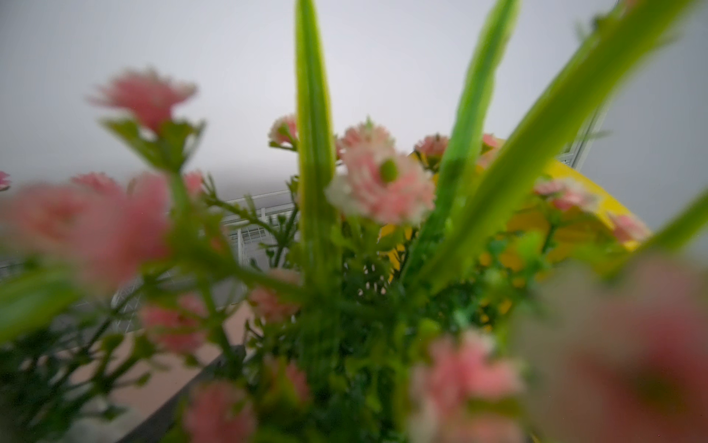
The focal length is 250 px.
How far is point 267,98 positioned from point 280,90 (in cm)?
2.0

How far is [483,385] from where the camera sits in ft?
0.180

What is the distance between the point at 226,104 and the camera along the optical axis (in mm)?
330

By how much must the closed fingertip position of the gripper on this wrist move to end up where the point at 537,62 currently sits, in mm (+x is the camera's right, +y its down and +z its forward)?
(301, -291, 315)

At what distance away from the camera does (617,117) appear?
445 millimetres

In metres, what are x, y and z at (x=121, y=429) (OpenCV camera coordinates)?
(-0.128, 0.108, 0.136)

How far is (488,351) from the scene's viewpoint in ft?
0.193

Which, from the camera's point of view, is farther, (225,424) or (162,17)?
(162,17)

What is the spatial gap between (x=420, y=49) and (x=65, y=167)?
1.603ft

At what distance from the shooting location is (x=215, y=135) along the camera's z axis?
0.343 meters

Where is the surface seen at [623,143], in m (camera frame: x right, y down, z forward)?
(0.488, -0.128, 0.450)

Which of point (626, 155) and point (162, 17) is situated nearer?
point (162, 17)

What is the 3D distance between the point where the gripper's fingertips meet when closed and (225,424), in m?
0.046

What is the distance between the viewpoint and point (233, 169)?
1.209ft

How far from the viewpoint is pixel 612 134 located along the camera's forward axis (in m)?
0.458

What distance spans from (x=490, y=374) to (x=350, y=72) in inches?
14.66

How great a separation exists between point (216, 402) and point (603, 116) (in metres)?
0.682

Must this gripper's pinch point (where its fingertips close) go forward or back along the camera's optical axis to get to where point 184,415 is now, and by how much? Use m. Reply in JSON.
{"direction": "back", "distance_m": 0.029}

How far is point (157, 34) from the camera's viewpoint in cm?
27.4

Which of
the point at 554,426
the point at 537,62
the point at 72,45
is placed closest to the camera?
the point at 554,426

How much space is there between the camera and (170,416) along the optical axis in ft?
0.221

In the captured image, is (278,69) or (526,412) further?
(278,69)

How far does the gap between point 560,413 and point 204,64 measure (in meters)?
0.399

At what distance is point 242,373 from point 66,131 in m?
0.395

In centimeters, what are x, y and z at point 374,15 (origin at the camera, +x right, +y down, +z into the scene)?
(2.5, -25.0, 32.6)

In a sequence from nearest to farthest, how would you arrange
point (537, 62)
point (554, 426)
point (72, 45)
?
point (554, 426), point (72, 45), point (537, 62)

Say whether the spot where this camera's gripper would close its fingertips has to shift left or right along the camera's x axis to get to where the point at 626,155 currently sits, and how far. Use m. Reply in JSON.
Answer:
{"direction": "right", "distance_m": 0.495}
